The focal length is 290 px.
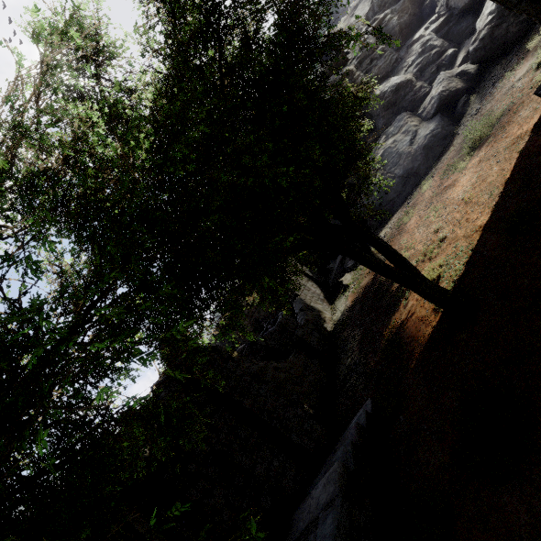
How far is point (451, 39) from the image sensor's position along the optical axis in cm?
1953

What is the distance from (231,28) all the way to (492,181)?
9346 millimetres

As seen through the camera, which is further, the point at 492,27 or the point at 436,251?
the point at 492,27

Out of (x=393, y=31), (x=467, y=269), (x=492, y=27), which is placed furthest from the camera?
(x=393, y=31)

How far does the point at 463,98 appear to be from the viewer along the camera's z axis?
16.3 metres

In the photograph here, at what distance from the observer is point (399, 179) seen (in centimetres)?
1887

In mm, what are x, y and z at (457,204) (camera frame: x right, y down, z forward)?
(7211, -2538, 11337)

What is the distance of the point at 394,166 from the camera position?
62.9 feet

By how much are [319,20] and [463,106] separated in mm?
15282

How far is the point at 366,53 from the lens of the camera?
2176cm

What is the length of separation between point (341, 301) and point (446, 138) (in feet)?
36.7

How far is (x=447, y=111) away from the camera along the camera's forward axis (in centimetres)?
1729

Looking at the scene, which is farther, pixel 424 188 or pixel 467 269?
pixel 424 188

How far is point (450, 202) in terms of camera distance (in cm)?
1196

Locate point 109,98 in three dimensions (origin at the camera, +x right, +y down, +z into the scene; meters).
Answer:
(-3.62, -3.87, 6.48)

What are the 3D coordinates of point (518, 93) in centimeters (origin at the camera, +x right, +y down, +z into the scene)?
(997, -709, 1171)

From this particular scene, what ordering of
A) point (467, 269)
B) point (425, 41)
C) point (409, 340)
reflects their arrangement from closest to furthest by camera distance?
point (467, 269) < point (409, 340) < point (425, 41)

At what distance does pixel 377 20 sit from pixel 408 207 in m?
15.9

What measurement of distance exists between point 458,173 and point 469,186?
2120mm

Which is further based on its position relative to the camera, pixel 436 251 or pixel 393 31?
pixel 393 31

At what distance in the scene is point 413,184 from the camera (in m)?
18.4

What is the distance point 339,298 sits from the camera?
19.7 m

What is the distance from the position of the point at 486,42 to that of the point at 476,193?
34.4 feet
